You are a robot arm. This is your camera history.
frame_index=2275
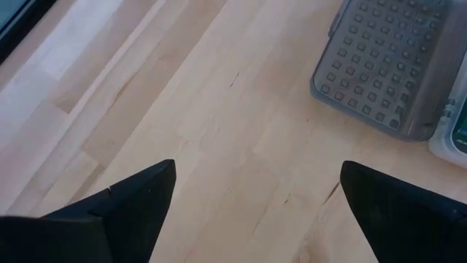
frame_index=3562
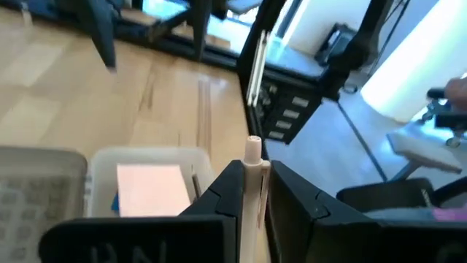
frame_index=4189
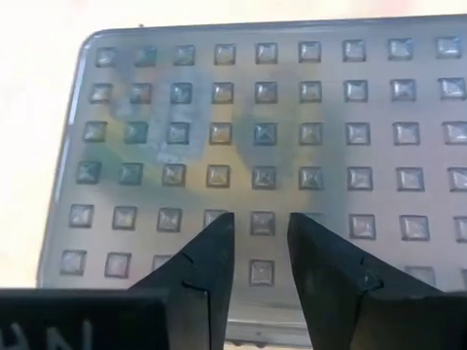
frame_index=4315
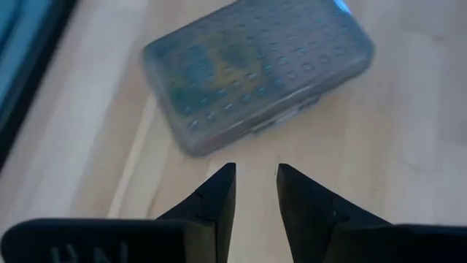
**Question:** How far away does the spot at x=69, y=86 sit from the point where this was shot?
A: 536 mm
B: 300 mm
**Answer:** B

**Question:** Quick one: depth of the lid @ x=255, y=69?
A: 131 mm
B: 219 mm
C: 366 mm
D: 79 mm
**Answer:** B

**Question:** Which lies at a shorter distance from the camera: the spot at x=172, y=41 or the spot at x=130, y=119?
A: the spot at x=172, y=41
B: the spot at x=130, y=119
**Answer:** A

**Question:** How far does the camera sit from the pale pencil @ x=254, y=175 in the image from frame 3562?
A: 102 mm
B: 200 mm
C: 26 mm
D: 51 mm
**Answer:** A

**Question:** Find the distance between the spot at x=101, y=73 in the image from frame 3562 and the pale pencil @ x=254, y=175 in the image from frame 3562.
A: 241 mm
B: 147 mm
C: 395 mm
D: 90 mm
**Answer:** C

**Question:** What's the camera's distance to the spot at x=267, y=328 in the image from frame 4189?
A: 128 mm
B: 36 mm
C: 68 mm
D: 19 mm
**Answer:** A

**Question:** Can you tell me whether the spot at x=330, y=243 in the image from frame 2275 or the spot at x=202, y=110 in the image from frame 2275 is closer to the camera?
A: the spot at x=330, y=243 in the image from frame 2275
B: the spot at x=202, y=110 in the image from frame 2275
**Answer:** A

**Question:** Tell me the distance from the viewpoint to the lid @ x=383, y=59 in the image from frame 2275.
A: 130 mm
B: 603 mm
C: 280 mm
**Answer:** C

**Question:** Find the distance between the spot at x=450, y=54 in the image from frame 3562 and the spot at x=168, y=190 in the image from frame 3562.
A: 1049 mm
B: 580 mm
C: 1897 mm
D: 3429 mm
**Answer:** D

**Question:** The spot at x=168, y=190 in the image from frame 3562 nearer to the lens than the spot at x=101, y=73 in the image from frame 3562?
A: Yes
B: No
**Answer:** A

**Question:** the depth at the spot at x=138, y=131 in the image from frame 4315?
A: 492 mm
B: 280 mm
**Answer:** B

